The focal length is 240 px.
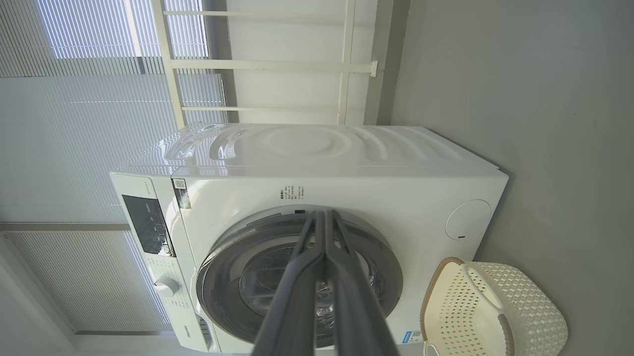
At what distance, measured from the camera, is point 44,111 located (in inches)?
43.07

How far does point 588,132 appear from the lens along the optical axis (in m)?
0.294
